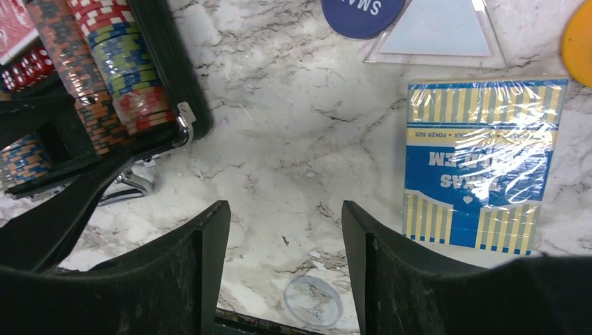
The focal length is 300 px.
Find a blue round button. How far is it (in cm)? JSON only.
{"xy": [358, 17], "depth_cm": 16.3}
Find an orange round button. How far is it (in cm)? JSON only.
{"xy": [576, 45], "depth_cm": 13.6}
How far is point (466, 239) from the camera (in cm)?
16.6
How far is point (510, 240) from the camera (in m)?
0.157
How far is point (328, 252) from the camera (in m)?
0.233
